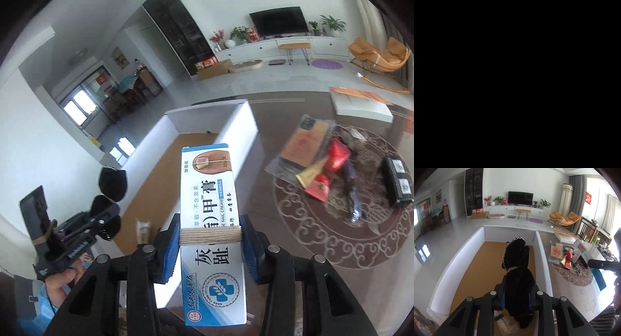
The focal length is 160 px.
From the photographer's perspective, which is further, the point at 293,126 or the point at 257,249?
the point at 293,126

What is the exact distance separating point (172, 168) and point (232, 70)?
2579 mm

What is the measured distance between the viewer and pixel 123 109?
407.5 centimetres

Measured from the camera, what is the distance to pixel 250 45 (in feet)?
6.37

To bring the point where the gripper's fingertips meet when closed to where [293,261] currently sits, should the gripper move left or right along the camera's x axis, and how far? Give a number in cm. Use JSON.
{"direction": "right", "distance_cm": 4.1}

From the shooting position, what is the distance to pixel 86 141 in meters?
2.48

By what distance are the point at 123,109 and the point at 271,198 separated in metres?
5.15

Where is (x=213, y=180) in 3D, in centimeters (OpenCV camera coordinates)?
(0.3, 0.2, 12.5)

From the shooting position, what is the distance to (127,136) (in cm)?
280.5

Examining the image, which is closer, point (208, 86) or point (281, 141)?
point (281, 141)

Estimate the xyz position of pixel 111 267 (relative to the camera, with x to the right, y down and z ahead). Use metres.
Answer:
(-0.052, 0.048, 0.062)

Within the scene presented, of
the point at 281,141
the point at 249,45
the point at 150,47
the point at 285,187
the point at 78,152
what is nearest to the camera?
the point at 285,187

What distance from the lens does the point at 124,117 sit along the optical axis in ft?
13.68

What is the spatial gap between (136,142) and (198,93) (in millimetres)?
1295

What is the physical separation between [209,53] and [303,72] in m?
1.92

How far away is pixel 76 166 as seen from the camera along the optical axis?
4.668ft

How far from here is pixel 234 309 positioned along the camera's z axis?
0.08 meters

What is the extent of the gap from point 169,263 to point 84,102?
5.84 meters

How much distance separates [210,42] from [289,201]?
128.59 inches

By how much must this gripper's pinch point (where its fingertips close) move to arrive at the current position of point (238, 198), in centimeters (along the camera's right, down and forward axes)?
(5.8, 0.5, 18.7)

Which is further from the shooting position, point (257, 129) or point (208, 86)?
point (208, 86)

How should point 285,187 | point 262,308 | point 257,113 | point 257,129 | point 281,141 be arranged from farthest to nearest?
point 257,113 > point 257,129 > point 281,141 > point 285,187 > point 262,308

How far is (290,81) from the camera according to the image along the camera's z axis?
1.47m

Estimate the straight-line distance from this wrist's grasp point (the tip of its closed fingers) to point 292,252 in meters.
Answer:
0.17

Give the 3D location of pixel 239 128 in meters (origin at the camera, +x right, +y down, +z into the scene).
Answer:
(0.064, -0.106, 0.326)

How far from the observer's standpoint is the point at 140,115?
130.94 inches

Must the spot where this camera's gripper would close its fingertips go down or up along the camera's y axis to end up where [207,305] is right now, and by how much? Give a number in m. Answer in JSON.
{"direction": "down", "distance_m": 0.048}
